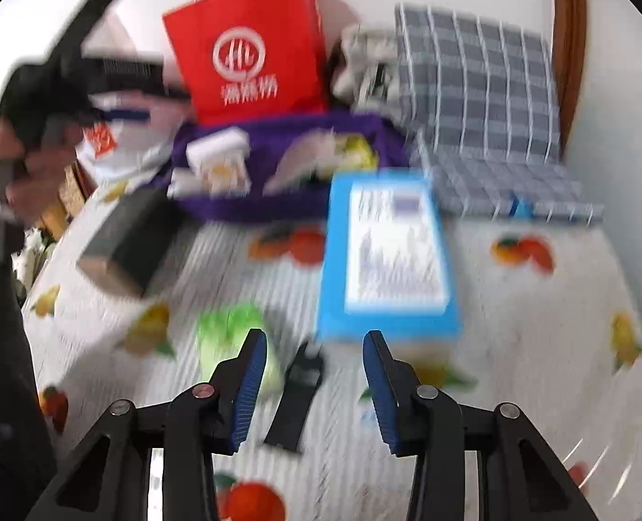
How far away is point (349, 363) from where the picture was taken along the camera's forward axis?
204 millimetres

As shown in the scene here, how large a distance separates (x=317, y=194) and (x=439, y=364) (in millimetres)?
191

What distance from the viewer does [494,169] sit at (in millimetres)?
307

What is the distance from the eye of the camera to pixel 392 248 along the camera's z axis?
194mm

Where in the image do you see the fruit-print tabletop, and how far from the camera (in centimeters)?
[516, 320], 20.1 centimeters

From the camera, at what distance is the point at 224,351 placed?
0.633ft

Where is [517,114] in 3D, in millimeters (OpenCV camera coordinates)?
(286, -212, 300)

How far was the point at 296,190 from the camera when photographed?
281 millimetres

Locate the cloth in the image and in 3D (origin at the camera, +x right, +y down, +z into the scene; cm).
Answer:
[272,134], at (-7.7, -20.3, 42.3)

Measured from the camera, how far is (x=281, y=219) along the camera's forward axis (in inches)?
11.78

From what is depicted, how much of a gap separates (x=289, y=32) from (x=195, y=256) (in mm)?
335

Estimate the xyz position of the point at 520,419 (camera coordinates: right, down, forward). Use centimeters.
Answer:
(5.6, 4.4, 5.6)

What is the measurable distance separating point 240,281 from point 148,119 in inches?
8.18

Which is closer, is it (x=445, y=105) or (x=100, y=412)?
(x=100, y=412)

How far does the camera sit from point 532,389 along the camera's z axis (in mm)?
162

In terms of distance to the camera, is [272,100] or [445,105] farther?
[272,100]

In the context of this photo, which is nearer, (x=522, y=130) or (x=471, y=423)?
(x=471, y=423)

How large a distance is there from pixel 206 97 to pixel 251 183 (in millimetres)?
204

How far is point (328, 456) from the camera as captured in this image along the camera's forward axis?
0.161 metres
